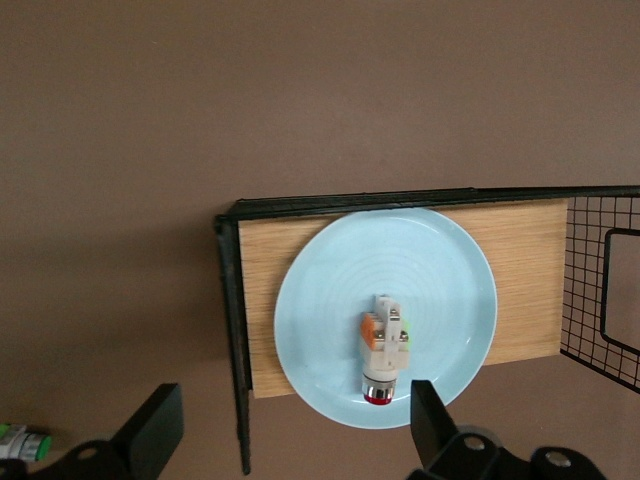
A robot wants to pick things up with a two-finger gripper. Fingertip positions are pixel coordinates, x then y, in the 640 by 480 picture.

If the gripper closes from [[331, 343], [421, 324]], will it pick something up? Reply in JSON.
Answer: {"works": true}

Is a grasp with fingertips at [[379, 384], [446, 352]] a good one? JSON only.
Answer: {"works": false, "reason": "finger_hits_object"}

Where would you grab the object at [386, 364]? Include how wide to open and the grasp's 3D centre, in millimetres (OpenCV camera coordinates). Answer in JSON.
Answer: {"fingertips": [[342, 361], [414, 333]], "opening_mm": 64, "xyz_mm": [45, 84, 316]}

